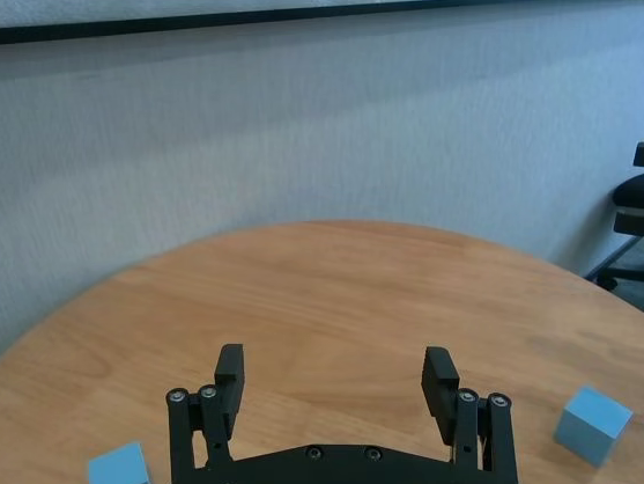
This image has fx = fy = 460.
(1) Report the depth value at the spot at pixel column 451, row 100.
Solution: Roughly 78.7 cm.
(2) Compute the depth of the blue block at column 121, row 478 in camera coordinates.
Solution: It's roughly 25.1 cm from the lens.
